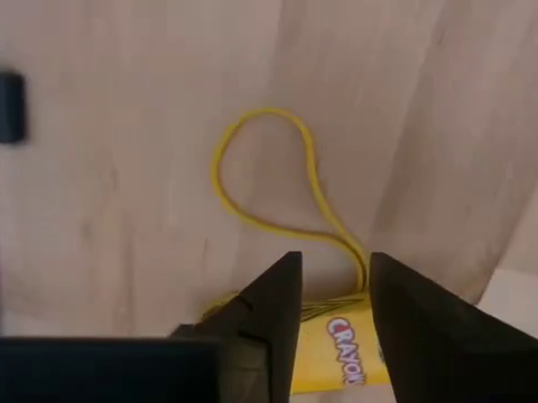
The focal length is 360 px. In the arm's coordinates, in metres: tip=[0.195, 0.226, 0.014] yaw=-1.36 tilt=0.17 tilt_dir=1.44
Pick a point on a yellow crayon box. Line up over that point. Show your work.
Yellow crayon box: at (339, 340)
Spot straight below the gripper: (347, 236)
Error right in the image ~ 0.000 m
Error up in the image ~ -0.034 m
Image right, in the arm's axes = (cos(yaw), sin(yaw)) = (cos(-1.36), sin(-1.36)) = (0.209, -0.978)
Image up, in the arm's axes = (-sin(yaw), cos(yaw)) = (0.978, 0.209)
Move = error right * image right + error up * image up = 0.000 * (0.209, -0.978) + (-0.034) * (0.978, 0.209) = (-0.033, -0.007) m
Target = tip + move = (0.195, 0.226) + (-0.033, -0.007) = (0.162, 0.219) m
Distance to move = sqrt((-0.033)**2 + (-0.007)**2) = 0.034 m
Already lined up (within 0.02 m)? 0.034 >= 0.02, so no
